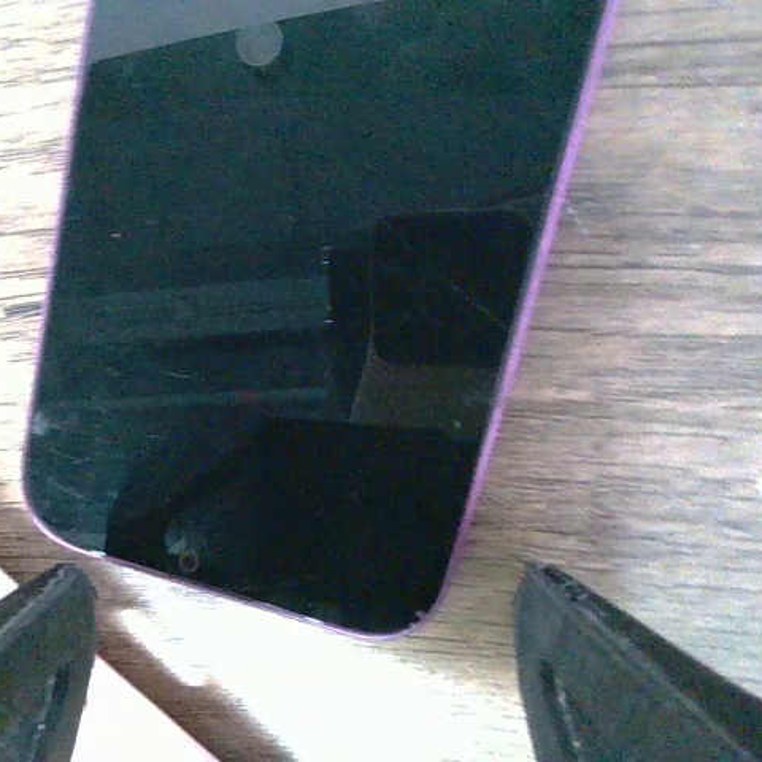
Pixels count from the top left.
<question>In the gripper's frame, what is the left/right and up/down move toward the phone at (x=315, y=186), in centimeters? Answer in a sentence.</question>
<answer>Go 0.1 centimeters to the right and 5.9 centimeters up.</answer>
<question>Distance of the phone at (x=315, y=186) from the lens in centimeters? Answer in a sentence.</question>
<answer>I'd estimate 8.7 centimeters.</answer>
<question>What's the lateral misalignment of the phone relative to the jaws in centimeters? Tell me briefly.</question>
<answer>0.1 centimeters to the right or so.</answer>
